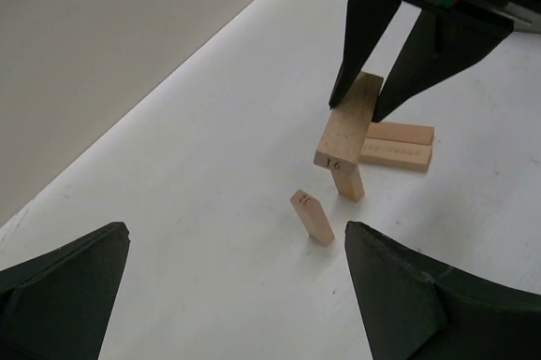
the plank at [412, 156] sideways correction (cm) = right by 18
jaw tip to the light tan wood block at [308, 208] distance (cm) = 18
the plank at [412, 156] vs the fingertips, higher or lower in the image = higher
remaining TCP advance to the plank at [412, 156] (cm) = 18
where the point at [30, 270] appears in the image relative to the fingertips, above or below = below
